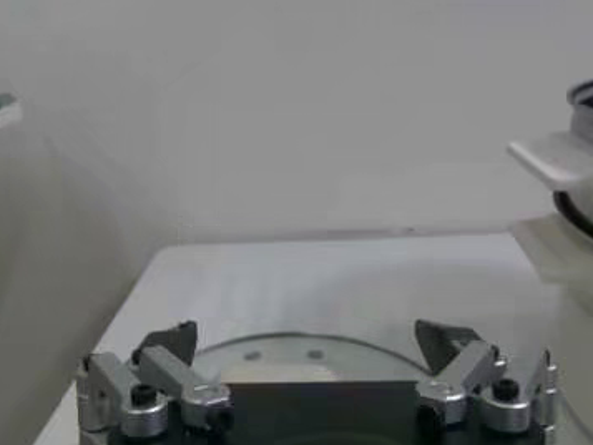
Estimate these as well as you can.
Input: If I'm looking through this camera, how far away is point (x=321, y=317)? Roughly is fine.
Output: 21 inches
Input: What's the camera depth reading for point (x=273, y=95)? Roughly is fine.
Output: 26 inches
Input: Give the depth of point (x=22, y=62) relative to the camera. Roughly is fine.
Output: 26 inches
